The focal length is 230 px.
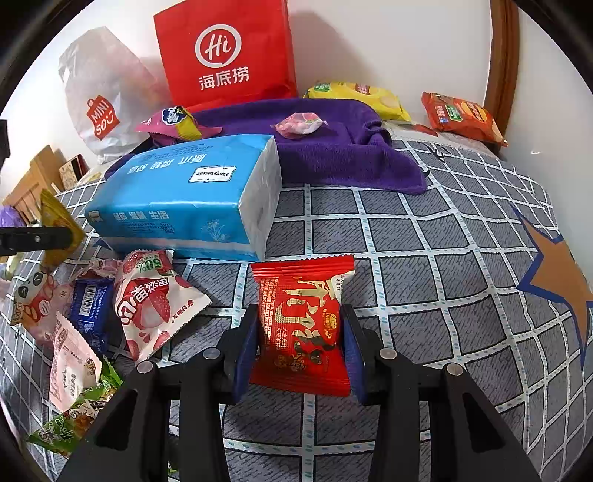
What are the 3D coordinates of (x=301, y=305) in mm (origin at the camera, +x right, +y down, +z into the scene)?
(0, 24, 103)

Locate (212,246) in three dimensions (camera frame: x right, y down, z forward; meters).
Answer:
(-0.056, -0.004, 0.138)

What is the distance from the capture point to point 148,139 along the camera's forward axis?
273 mm

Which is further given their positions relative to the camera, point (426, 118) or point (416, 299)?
point (426, 118)

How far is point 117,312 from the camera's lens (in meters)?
0.104

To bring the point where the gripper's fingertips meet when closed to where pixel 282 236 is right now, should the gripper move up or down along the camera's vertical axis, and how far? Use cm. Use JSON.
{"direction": "up", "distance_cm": 4.8}

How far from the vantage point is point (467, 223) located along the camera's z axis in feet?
0.521

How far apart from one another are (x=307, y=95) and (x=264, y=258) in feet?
1.048

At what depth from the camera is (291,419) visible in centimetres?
8.5

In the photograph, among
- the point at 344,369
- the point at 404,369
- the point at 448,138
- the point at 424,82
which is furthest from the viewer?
the point at 424,82

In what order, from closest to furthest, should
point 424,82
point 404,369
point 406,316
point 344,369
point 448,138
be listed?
point 404,369
point 344,369
point 406,316
point 448,138
point 424,82

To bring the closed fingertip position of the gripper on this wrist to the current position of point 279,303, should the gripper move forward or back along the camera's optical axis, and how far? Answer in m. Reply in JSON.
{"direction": "back", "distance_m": 0.024}

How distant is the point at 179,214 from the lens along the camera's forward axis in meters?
0.116

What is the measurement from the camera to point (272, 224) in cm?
17.2

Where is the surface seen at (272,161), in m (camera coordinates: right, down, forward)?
(-0.021, -0.066, 0.156)

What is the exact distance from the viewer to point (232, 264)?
0.150 meters

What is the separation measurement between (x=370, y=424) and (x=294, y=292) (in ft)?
0.247

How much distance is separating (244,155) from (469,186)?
232mm

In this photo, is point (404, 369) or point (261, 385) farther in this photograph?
point (261, 385)

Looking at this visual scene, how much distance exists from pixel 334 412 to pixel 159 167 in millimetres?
186

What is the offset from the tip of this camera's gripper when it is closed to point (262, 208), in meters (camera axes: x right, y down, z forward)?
(-0.026, -0.065, 0.013)

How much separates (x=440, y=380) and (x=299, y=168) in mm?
182

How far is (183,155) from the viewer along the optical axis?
13.8 cm

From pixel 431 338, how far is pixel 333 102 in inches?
13.58

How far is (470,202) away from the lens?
0.584 ft

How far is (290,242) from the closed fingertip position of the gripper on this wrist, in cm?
5.4

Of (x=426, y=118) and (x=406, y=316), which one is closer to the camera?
(x=406, y=316)
